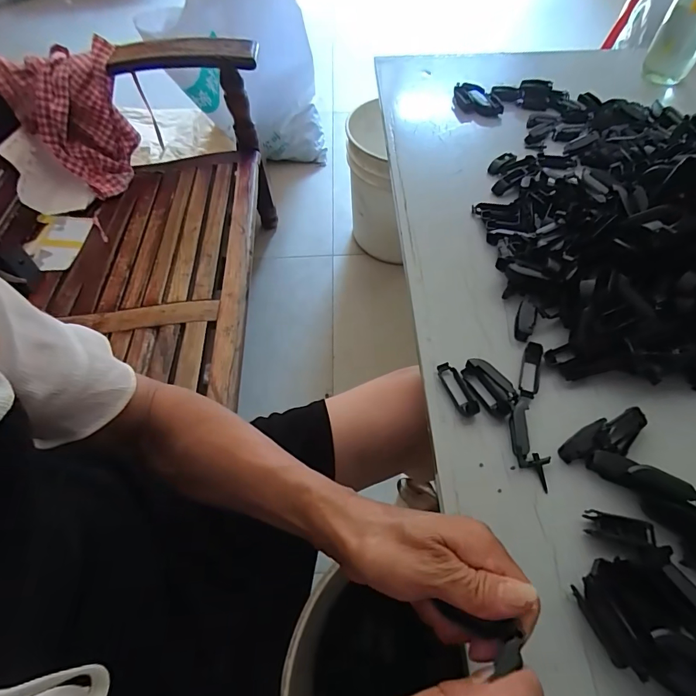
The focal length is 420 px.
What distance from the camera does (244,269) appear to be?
822 millimetres

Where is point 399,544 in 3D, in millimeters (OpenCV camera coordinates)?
(29, 105, 236)

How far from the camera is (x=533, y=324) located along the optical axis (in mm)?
404

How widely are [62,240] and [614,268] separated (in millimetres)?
1049

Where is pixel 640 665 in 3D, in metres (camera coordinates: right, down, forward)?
(0.183, 0.196, 0.267)

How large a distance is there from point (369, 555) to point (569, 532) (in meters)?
0.181

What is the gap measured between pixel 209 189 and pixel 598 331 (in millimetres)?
890

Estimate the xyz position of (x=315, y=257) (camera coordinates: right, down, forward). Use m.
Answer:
(-0.093, -0.278, 1.251)

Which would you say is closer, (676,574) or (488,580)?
(488,580)

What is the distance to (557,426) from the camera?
0.361m

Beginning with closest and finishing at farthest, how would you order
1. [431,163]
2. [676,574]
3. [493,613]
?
[493,613], [676,574], [431,163]

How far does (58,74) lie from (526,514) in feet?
3.808

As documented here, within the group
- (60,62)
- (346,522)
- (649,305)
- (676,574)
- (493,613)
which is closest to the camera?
(493,613)

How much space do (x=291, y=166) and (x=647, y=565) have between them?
5.044ft

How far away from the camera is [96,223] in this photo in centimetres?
95.9

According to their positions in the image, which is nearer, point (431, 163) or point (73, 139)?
point (431, 163)

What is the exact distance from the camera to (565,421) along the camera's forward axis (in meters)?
0.361

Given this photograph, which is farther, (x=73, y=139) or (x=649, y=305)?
(x=73, y=139)

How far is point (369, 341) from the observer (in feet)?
3.475

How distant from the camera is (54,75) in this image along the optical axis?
0.872 meters

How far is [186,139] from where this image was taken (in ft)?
4.373

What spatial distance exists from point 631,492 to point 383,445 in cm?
24.4

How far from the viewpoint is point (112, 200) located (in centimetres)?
99.9
